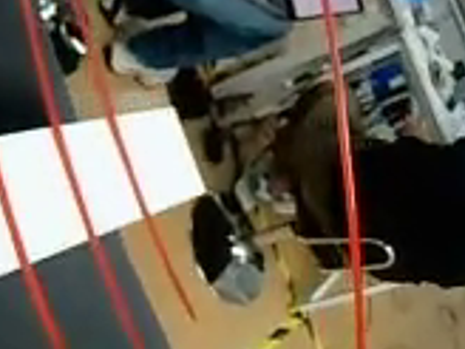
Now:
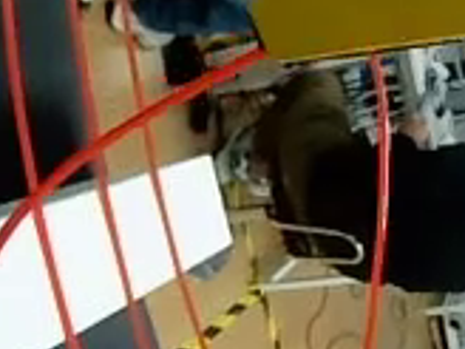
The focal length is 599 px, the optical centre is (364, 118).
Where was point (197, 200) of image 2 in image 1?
[161, 148]
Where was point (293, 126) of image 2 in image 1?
[303, 137]
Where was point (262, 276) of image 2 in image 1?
[301, 298]
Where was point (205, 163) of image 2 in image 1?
[168, 114]
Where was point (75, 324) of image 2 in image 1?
[30, 253]
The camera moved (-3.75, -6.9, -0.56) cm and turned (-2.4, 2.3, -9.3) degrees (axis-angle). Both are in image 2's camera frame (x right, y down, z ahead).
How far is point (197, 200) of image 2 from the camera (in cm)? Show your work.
Same point in image 1: (161, 148)
Lens distortion: too large to triangulate
Depth ≈ 35.8 cm
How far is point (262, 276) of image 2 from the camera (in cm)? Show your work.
Same point in image 1: (301, 298)
Lens distortion: too large to triangulate
Depth ≈ 215.0 cm
